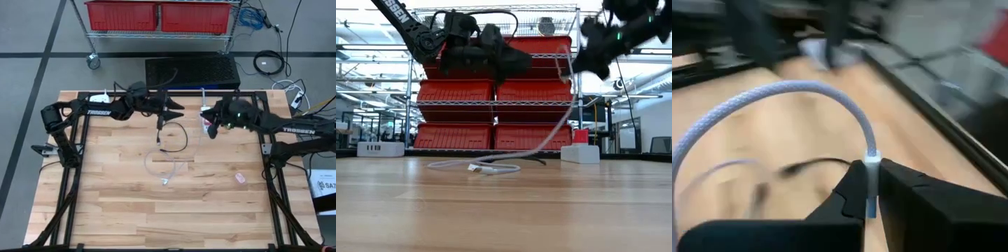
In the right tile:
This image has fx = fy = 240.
Give me the range from the camera to the spot at x=911, y=55. I need it in m. 1.991 m
How far does the spot at x=922, y=27 lie from the point of view of this shot? I need it in m. 2.409 m
Find the real distance, not the image one, between the spot at x=672, y=115 and the spot at x=922, y=27. I need it in m. 2.469 m
Distance of the spot at x=823, y=118 from the lens? I need it in m. 0.452 m
The spot at x=800, y=114 — depth? I need it in m. 0.463 m
How far away does the spot at x=672, y=115 sit from the point where this was shot? I need it in m. 0.489 m
